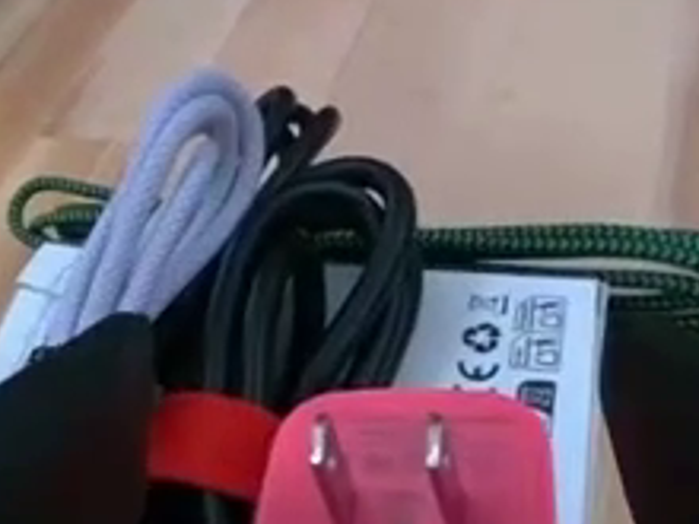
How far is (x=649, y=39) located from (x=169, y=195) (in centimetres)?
17.4

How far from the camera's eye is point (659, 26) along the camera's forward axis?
0.286 metres

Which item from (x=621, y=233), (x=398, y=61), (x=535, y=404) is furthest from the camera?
(x=398, y=61)

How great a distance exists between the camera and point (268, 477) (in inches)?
5.01

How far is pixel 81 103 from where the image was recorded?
316 mm

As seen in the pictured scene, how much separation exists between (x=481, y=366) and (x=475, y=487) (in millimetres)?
61

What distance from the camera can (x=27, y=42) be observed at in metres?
0.348

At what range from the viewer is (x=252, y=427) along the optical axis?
14.7cm

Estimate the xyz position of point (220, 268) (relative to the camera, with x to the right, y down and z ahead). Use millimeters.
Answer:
(-21, 1, 166)

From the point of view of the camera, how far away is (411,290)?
180mm

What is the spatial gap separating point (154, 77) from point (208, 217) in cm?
16.8

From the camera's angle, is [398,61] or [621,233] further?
[398,61]

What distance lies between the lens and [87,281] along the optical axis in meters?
0.150

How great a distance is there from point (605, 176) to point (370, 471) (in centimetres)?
14.8

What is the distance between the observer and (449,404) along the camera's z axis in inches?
5.05

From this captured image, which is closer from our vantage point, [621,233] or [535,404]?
[535,404]

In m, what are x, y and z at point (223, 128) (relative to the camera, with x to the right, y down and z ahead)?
(-0.021, -0.022, 0.166)

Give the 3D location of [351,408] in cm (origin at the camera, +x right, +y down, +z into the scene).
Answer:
(0.0, 1.8, 13.0)

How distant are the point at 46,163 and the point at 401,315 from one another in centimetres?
16.2

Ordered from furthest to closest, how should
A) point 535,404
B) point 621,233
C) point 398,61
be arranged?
point 398,61, point 621,233, point 535,404

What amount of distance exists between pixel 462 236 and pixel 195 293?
7.2 cm

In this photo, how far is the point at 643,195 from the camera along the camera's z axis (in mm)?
246
